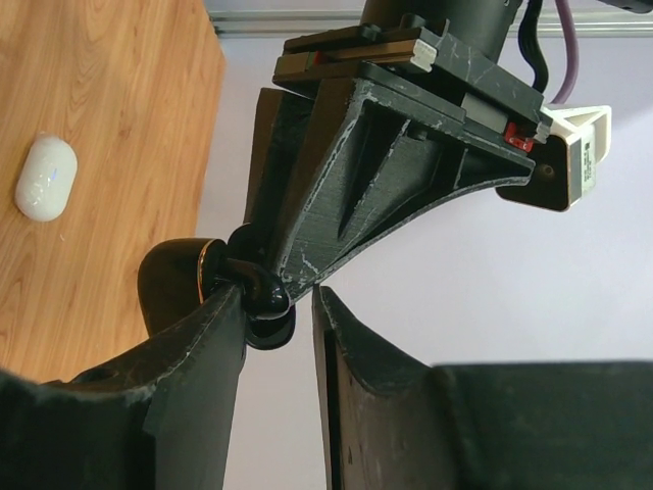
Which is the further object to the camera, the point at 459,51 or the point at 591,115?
the point at 591,115

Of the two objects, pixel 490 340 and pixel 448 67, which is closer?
pixel 448 67

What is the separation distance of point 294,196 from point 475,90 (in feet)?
0.233

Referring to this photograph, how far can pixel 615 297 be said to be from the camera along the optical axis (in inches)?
24.91

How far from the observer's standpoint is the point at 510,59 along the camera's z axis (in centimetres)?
68.7

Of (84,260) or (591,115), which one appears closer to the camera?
(591,115)

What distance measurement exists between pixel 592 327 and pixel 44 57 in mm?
706

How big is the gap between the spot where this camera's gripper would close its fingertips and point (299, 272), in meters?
0.012

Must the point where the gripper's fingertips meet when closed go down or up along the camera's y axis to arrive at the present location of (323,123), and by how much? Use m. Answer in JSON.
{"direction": "up", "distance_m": 0.056}

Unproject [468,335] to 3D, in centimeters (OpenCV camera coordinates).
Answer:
(19.5, 12.5, 62.0)

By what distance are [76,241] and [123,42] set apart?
218mm

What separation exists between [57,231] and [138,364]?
0.345 metres

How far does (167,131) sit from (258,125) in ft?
1.430

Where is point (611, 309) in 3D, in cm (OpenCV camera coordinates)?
(39.2, 8.9, 62.9)

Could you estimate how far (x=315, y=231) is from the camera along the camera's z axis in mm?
153

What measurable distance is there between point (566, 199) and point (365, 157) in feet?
0.390

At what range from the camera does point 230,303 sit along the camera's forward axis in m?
0.121

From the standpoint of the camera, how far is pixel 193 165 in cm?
65.4

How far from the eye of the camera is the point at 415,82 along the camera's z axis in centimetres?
14.5

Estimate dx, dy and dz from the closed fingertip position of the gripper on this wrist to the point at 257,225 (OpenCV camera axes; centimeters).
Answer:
(-0.9, -2.4, 1.1)

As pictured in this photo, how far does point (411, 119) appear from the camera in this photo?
0.143 meters

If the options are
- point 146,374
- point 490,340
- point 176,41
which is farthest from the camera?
point 490,340

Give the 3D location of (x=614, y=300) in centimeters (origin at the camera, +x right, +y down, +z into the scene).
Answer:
(39.8, 7.7, 63.2)

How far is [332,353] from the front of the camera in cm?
9.8

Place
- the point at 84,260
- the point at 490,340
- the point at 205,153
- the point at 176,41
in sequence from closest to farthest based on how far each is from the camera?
the point at 84,260 → the point at 176,41 → the point at 490,340 → the point at 205,153

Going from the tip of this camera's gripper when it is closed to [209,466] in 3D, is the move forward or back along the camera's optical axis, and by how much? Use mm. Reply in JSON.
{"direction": "back", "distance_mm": 55}

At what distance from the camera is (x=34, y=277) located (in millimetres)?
334
